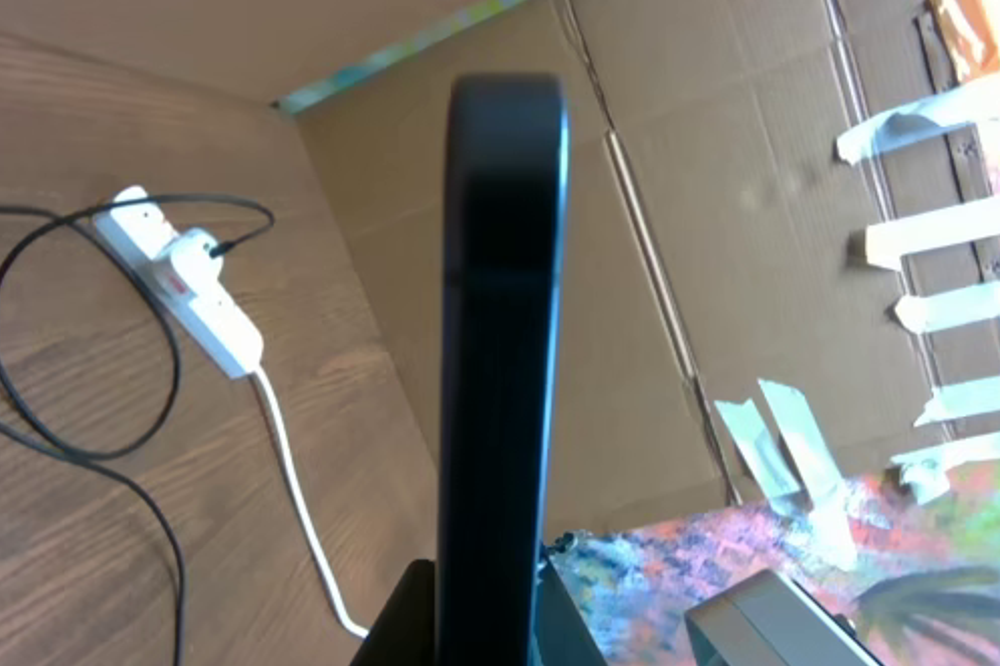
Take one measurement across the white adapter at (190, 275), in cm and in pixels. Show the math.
Physical size ≈ 18.7 cm
Edges: (126, 206), (261, 350)
Size in pixels = √((261 − 126)² + (350 − 206)²) = 197 px
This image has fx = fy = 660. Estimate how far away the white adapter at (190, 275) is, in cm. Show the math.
Depth = focal length × physical size / size in pixels = 660 × 18.7 / 197 = 62.6 cm
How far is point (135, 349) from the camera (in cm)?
56.0
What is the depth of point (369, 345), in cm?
101.0
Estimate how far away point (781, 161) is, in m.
0.890
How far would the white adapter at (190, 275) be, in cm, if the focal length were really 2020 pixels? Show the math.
Depth = focal length × physical size / size in pixels = 2020 × 18.7 / 197 = 191.7 cm
